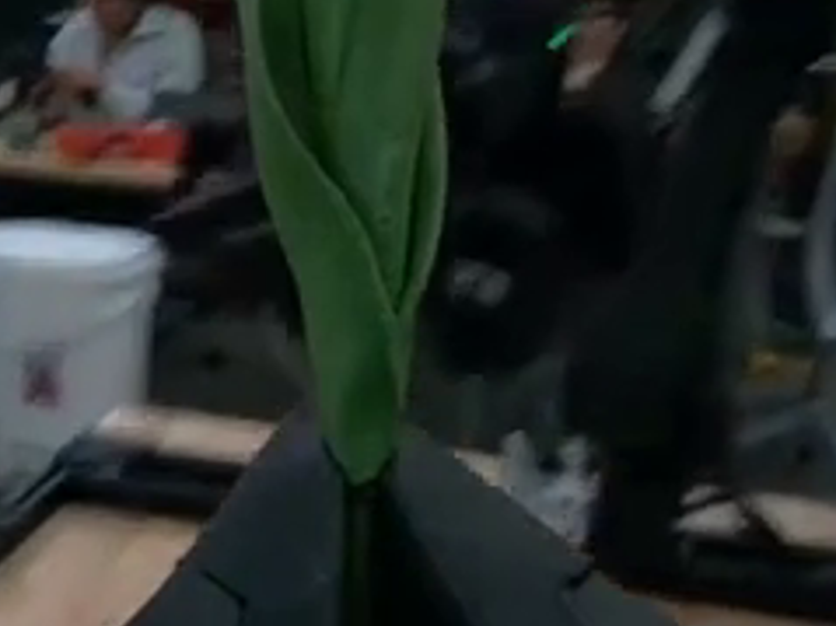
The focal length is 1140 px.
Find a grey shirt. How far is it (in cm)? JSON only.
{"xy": [155, 68], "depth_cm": 334.5}
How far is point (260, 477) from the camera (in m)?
0.09
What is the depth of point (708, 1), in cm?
60.0
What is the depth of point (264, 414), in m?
3.25
